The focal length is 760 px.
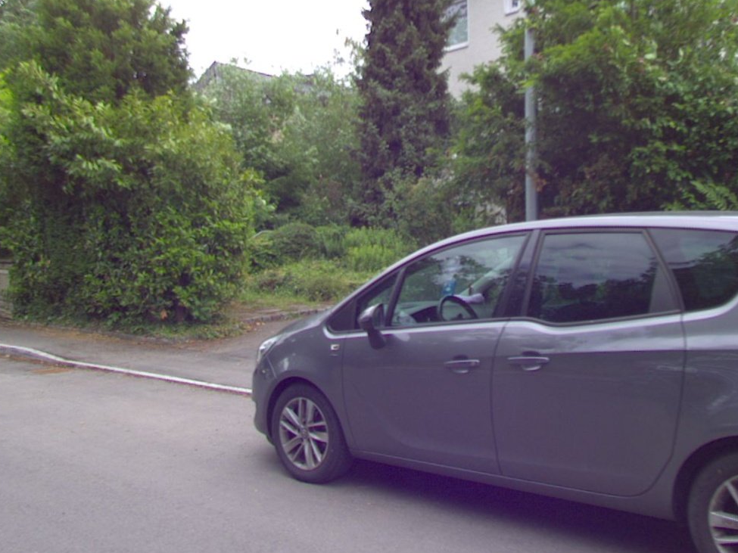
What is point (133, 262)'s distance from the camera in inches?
453

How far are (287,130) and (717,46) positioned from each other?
18410mm

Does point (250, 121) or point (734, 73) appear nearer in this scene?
point (734, 73)

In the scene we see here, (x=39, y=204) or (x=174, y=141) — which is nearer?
(x=174, y=141)

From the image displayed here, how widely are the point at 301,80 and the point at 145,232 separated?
15.6m

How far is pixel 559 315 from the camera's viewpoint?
3.64 meters

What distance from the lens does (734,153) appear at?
6.67 metres

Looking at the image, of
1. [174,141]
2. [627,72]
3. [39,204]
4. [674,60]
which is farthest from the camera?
[39,204]

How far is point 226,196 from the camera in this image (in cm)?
1206

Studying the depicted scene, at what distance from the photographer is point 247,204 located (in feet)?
39.2

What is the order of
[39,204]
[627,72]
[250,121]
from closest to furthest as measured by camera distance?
[627,72]
[39,204]
[250,121]

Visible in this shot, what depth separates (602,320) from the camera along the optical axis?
138 inches

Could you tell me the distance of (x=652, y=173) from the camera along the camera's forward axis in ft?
26.4

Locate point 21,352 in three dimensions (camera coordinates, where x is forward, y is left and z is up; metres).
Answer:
(10.77, 4.93, -1.05)

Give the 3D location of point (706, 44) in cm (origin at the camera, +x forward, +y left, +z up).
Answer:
(724, -328, 220)

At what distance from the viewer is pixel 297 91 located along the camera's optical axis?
25851 mm

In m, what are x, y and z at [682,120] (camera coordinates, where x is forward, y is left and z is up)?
(6.84, -2.86, 1.39)

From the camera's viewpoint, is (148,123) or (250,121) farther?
(250,121)

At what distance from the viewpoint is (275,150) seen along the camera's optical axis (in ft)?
76.6

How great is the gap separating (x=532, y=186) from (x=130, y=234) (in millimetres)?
6512

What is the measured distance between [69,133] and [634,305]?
10.3 meters

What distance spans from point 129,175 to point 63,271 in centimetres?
260

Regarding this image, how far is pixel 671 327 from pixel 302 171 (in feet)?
66.4
